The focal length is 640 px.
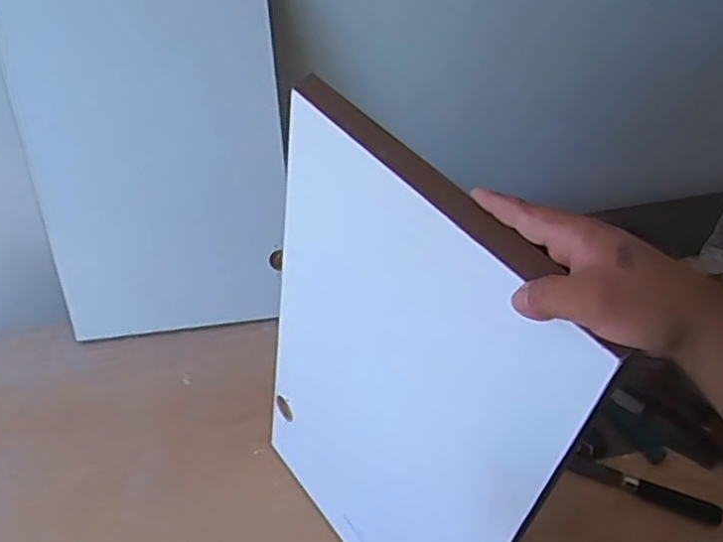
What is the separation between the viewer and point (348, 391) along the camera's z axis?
69.9 cm

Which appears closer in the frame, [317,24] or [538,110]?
[317,24]

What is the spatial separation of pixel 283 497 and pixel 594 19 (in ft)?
2.380

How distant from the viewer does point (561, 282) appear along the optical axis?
0.361 metres

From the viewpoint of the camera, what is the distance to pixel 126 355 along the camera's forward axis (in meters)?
0.986

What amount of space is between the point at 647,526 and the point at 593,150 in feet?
2.284

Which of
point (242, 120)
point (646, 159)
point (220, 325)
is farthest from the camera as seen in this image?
point (646, 159)

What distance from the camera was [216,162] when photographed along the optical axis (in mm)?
963

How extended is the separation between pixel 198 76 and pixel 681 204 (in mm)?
904

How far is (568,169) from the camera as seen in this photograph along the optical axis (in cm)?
128.4

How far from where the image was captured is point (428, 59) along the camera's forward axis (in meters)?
0.843

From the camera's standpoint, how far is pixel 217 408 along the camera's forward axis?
92.7cm

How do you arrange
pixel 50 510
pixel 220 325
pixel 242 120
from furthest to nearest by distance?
pixel 220 325, pixel 242 120, pixel 50 510

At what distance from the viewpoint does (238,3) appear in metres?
0.849

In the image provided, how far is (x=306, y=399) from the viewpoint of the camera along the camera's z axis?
760 millimetres

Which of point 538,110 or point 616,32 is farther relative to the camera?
point 538,110

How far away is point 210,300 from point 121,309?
0.131 meters

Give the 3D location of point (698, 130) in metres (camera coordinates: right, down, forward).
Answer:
(0.640, -0.267, 1.174)

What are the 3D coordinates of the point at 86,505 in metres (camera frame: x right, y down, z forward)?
(-0.348, 0.298, 0.837)

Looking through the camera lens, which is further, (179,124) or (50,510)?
(179,124)

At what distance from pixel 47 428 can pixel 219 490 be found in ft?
0.846

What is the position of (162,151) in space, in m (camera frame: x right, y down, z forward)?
(-0.288, -0.174, 0.950)

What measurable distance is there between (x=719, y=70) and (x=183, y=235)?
2.914 ft
